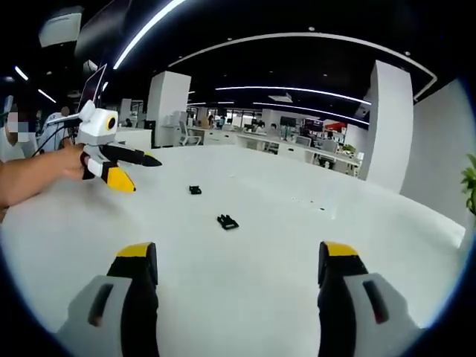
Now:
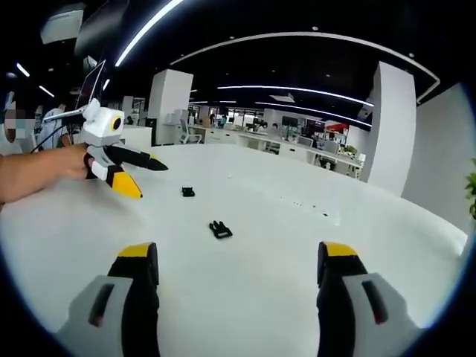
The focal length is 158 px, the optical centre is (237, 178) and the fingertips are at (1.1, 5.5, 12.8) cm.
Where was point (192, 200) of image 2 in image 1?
[198, 197]
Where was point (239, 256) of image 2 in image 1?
[239, 255]
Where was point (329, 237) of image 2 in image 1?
[329, 237]
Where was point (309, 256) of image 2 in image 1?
[308, 253]
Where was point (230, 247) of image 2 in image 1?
[232, 245]
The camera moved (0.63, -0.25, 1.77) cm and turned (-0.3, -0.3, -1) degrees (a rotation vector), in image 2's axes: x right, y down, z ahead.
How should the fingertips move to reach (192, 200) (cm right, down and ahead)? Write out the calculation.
In image 1: (198, 197)
Lens distortion: small
Without the rotation = (198, 197) rotated by (0.3, 0.3, 1) degrees = (199, 195)
Disparity in x = 199 - 192 = 7 px, too small to triangulate
Depth: about 25.5 cm
Right of the camera: about -7.6 cm
Down from the camera: about 3.6 cm
Offset = (right, down, depth) - fingertips = (-7.6, 3.6, 25.5) - (1.1, 5.5, 12.8) = (-8.7, -1.9, 12.7) cm
Between the fingers? no
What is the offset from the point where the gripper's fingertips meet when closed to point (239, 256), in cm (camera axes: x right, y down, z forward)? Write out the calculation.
In image 1: (239, 255)
Lens distortion: small
Without the rotation = (239, 255) rotated by (0.3, 0.3, 1) degrees = (238, 254)
Disparity in y = 254 - 256 = -2 px, too small to triangulate
Depth: about 15.3 cm
Right of the camera: about 0.2 cm
Down from the camera: about 8.3 cm
Offset = (right, down, depth) - fingertips = (0.2, 8.3, 15.3) - (1.1, 5.5, 12.8) = (-0.9, 2.8, 2.5) cm
Between the fingers? no
